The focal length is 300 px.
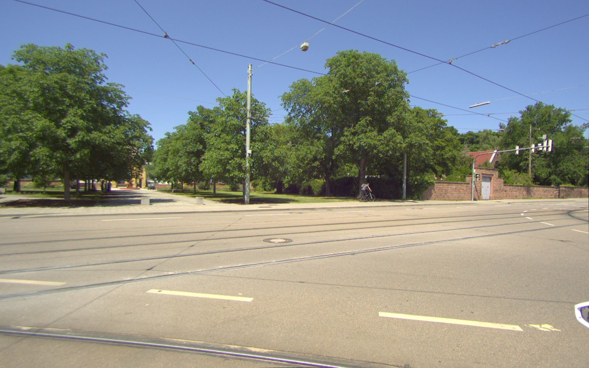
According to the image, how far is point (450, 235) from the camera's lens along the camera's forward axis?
8.81 m

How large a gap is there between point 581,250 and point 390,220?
5924 millimetres

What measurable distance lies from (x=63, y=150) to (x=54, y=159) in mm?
677

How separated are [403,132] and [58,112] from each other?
91.8 ft

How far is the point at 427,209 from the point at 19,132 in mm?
22611

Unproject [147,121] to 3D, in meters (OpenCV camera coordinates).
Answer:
(-10.70, -4.45, 21.64)

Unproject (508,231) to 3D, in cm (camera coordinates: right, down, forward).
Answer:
(673, 140, 961)

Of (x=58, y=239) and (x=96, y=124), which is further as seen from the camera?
(x=96, y=124)

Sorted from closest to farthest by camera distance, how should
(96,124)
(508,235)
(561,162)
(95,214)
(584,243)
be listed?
1. (584,243)
2. (508,235)
3. (95,214)
4. (96,124)
5. (561,162)

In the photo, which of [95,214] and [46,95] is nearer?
[95,214]

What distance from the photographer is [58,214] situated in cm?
1135

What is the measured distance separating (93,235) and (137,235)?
3.14 ft

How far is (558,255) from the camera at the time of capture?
6.29m

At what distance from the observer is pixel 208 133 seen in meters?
24.2

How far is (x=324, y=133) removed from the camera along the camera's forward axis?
33.3 meters

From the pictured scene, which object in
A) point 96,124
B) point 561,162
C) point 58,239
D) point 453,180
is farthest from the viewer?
point 561,162

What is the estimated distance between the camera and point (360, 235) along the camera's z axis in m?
8.31

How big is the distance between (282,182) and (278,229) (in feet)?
117

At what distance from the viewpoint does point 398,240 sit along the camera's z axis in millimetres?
7731

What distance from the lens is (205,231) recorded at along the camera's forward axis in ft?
27.6

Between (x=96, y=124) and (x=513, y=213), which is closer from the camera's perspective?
(x=513, y=213)

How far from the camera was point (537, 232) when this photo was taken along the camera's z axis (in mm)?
9568

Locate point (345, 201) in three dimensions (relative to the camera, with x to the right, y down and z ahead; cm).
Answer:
(362, 111, 2261)
